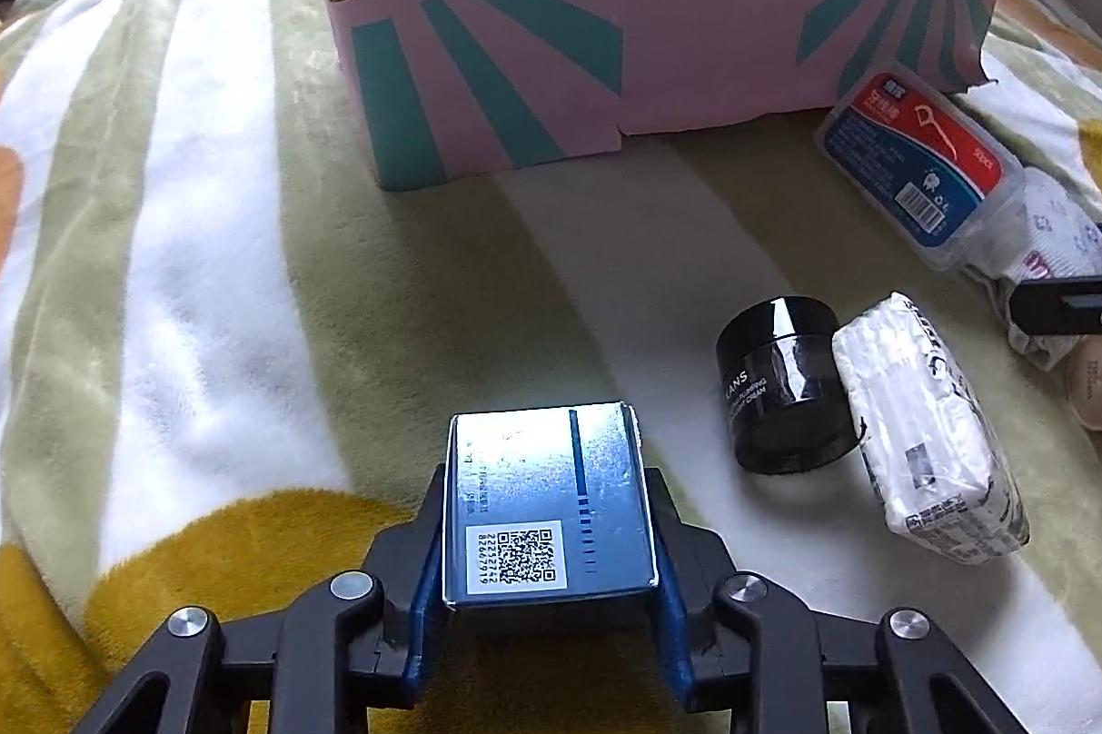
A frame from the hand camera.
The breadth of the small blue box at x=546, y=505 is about 3.4 cm.
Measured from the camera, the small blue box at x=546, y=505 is 9.1 cm away.
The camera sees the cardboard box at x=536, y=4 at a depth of 14.3 cm.
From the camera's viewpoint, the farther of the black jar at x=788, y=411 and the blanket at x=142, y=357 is the blanket.
